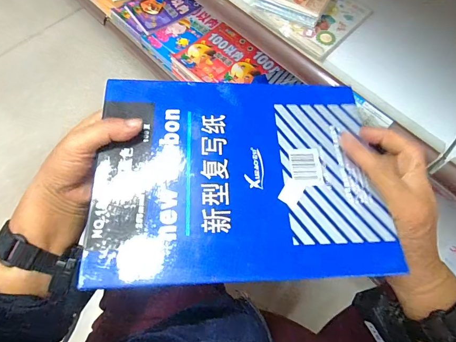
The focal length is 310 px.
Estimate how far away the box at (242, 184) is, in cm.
28.2
